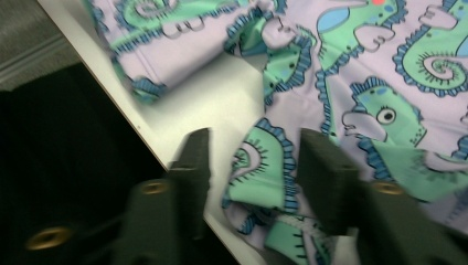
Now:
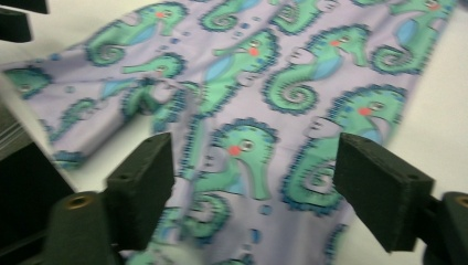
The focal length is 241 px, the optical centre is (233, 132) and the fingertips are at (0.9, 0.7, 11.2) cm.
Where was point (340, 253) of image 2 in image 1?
out of view
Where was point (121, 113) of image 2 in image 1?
[223, 46]
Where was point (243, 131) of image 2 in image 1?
[383, 98]
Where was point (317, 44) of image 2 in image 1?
[459, 1]
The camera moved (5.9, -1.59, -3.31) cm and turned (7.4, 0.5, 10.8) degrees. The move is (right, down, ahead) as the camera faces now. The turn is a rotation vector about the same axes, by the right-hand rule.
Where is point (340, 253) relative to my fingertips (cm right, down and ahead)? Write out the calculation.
Match in image 1: out of view, so can't triangulate
Depth ~ 12.8 cm
Right of the camera = (x - centre x) * depth / focal length = (340 - 233) * 12.8 / 241 = 5.7 cm
Down from the camera = (y - centre y) * depth / focal length = (253 - 132) * 12.8 / 241 = 6.4 cm
From the fingertips = (right, down, depth) - fingertips = (5.7, 6.4, 12.8) - (0.9, 0.7, 11.2) = (4.8, 5.7, 1.6) cm
Would closing now pinch that exact spot? no
